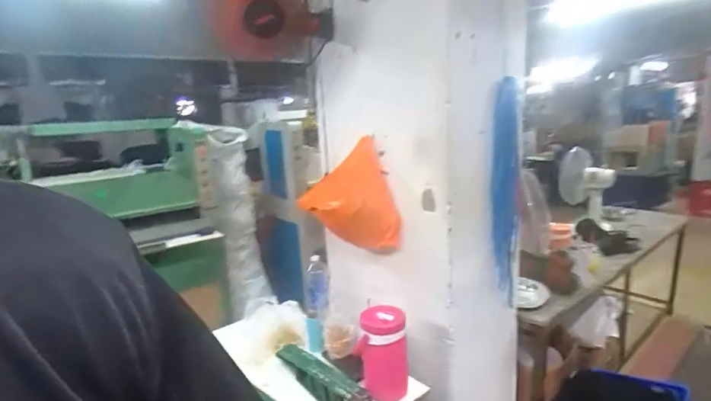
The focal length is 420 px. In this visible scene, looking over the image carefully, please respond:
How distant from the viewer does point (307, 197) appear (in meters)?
1.425

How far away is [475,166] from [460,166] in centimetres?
4.8

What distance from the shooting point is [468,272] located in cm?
154.8

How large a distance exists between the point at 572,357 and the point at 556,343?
86mm

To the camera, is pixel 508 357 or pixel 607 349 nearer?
pixel 508 357

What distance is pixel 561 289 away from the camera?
6.307 ft

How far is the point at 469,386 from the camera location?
170.5 centimetres

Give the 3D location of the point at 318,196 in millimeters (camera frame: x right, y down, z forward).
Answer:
(-124, -14, 1416)

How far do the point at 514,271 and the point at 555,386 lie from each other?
2.198 feet

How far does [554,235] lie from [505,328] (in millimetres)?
540

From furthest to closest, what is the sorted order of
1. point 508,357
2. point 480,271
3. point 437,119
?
1. point 508,357
2. point 480,271
3. point 437,119

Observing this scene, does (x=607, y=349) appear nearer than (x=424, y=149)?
No

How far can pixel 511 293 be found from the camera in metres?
1.637

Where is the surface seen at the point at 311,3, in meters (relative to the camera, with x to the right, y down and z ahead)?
(-0.164, -0.740, 1.591)

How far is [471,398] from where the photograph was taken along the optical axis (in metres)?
1.717

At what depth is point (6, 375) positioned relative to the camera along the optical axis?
5.80 inches

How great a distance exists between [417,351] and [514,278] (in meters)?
0.462

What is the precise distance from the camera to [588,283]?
1833 mm

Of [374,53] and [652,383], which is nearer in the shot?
[374,53]

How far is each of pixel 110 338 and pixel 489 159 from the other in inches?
51.57

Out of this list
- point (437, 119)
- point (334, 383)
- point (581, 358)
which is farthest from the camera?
point (581, 358)

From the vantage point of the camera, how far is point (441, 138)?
137.6 centimetres

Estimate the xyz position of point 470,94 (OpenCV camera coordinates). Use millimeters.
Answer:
(338, -313, 1248)
